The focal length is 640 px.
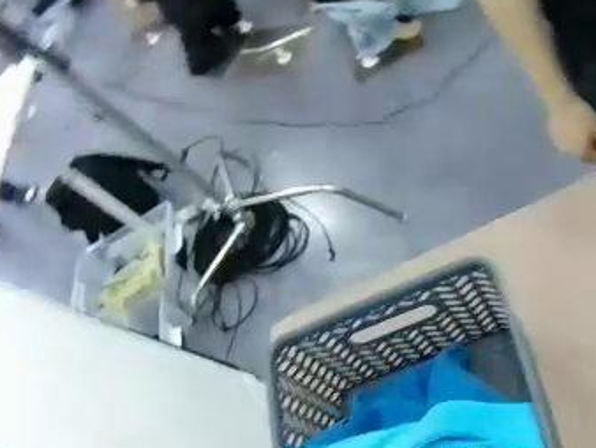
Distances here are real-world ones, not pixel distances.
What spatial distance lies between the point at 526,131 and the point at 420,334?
137.1 centimetres

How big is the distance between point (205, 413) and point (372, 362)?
96.9cm

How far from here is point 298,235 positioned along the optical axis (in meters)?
2.082

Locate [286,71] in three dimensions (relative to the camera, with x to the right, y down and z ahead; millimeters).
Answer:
(-46, -628, 2584)

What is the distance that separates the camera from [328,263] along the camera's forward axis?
6.386 feet

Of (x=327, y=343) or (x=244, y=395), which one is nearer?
(x=327, y=343)

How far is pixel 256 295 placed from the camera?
2061mm

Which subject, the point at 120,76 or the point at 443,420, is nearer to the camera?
the point at 443,420

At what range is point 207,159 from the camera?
259.6 centimetres

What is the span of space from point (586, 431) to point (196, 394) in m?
1.178

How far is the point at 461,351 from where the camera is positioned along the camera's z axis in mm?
571

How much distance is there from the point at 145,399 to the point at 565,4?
1.095m

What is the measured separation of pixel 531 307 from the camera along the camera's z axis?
58.1 cm

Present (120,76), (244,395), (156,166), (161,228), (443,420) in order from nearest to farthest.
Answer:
(443,420) → (244,395) → (161,228) → (156,166) → (120,76)

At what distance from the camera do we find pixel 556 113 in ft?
2.637

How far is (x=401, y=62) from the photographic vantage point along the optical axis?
222.5 cm

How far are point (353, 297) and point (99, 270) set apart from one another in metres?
2.000

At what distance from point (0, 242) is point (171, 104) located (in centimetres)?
119.3

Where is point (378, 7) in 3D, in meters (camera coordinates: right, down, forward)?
(0.263, -0.718, 2.034)

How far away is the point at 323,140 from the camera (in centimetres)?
224.7

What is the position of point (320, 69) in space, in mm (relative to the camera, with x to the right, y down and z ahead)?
(86, -606, 2462)

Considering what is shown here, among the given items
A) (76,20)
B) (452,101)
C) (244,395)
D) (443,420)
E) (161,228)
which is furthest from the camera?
(76,20)

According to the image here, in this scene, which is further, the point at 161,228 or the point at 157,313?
the point at 161,228
